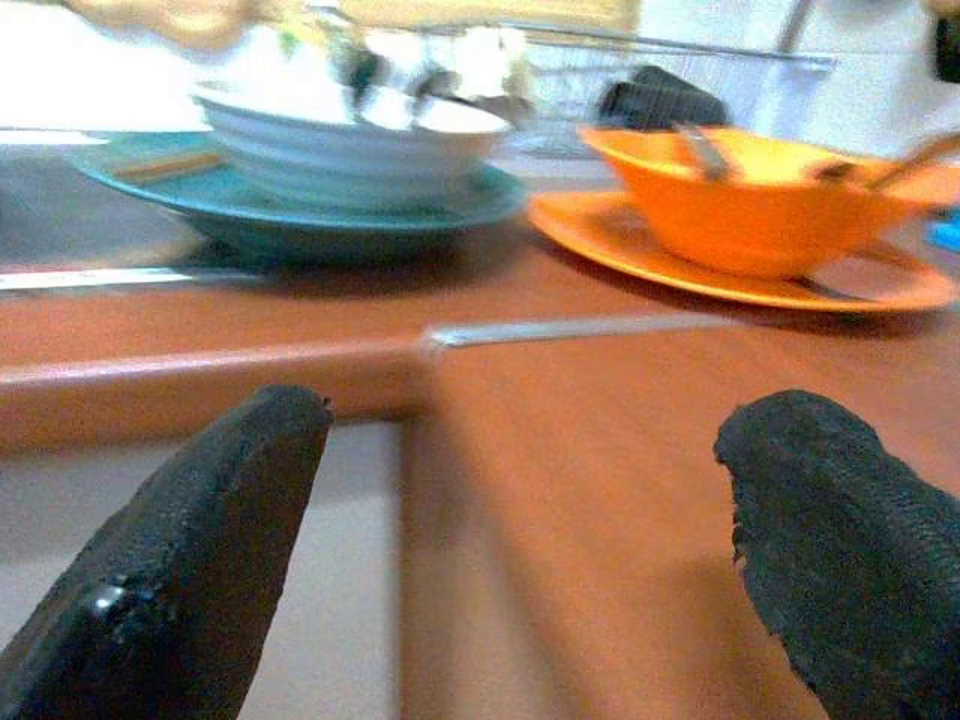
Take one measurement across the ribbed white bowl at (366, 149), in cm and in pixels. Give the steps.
Real size ~ 12.7 cm
Endpoints: (213, 133), (479, 161)
Apparent size = sqrt((479 - 213)**2 + (161 - 133)**2) = 267 px
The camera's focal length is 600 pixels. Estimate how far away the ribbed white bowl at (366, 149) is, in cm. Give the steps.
Depth = focal length * real size / apparent size = 600 * 12.7 / 267 = 28.5 cm
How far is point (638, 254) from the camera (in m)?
0.34
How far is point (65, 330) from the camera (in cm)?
23.2
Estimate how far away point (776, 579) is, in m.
0.08
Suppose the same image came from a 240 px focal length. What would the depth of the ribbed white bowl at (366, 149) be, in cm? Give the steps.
Depth = focal length * real size / apparent size = 240 * 12.7 / 267 = 11.4 cm
